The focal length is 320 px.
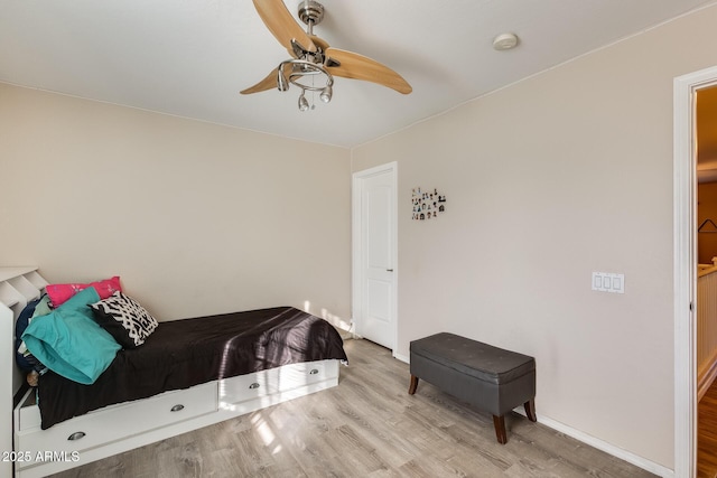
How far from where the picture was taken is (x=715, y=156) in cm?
443

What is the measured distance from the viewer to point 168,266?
3.08 meters

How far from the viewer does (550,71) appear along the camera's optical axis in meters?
2.24

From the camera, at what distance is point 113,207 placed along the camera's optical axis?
2828 mm

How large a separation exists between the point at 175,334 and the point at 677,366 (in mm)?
3279

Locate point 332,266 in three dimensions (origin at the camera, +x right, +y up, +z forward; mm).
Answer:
(-339, -360, 4117)

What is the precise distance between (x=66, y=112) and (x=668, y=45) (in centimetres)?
421

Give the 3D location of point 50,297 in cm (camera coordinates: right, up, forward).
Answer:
(-222, -42, 231)

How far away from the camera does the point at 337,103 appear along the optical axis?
2.83 metres

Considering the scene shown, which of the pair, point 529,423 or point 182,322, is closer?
point 529,423

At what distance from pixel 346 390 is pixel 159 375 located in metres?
1.47

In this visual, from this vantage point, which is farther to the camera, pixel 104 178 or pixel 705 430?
pixel 104 178

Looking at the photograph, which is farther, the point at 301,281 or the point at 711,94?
the point at 301,281

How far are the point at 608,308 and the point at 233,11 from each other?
2.76 m

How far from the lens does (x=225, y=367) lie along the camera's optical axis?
2.35 m

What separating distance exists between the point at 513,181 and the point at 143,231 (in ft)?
10.6

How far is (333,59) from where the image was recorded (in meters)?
1.60

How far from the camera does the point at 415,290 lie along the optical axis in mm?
3363

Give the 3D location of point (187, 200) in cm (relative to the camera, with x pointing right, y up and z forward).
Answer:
(-169, 38, 317)

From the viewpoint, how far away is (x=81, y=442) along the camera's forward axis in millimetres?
1938

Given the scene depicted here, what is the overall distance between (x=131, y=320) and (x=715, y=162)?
758cm

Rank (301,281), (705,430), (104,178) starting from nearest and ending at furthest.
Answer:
(705,430) < (104,178) < (301,281)

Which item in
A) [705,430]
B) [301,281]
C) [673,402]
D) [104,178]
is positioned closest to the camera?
[673,402]
